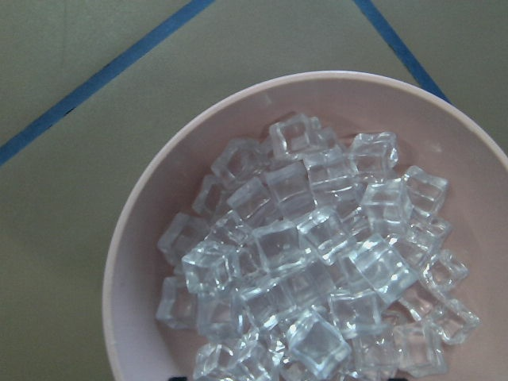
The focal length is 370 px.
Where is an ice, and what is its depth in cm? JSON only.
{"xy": [288, 182], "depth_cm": 20.6}
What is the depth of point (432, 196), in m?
0.21
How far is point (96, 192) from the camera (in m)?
0.25
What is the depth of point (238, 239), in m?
0.20
